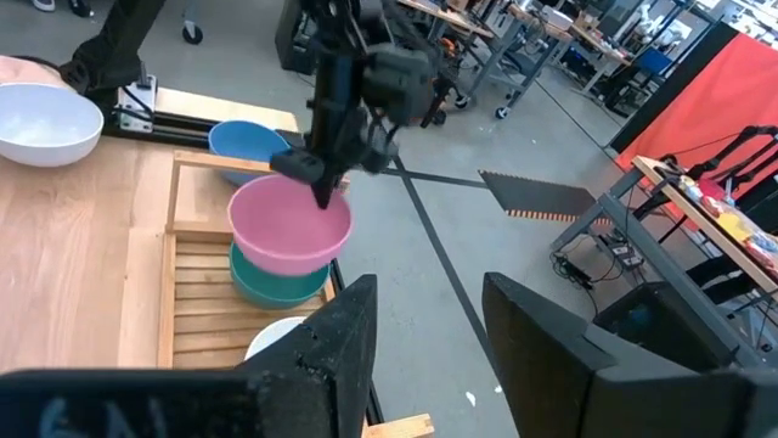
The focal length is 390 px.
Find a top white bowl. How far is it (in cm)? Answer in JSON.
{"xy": [50, 117], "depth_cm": 62.4}
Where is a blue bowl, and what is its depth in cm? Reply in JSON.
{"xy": [241, 139], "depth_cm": 77.6}
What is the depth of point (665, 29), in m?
5.318
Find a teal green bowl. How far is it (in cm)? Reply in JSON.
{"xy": [276, 292], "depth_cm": 56.7}
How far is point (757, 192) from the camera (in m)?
2.352
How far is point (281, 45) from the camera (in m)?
2.961
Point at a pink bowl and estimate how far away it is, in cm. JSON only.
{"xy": [289, 236], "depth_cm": 52.3}
